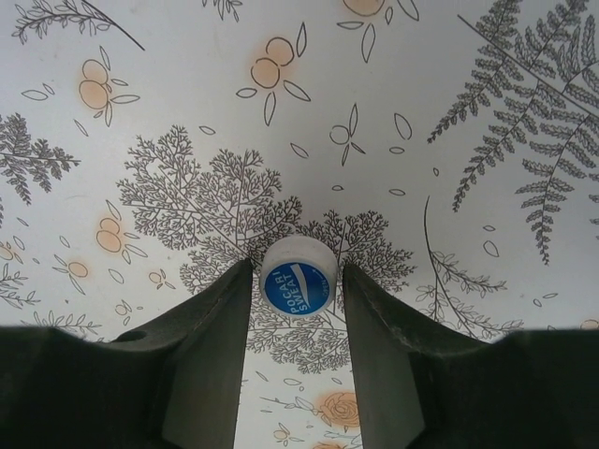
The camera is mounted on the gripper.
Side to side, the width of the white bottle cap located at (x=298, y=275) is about 1.1 inches.
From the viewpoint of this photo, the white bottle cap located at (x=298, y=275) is 5.4 inches away.
